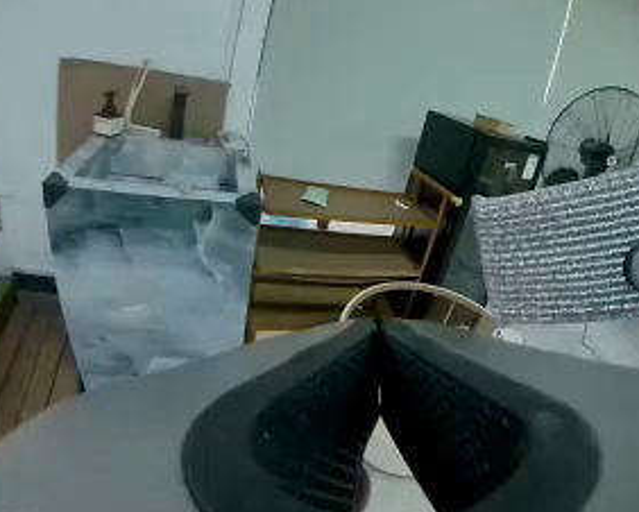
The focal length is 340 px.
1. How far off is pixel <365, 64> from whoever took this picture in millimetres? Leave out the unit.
1392
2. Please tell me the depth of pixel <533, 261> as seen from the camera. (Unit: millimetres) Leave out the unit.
187
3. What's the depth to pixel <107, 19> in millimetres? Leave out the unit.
923
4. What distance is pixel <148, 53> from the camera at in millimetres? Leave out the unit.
1028
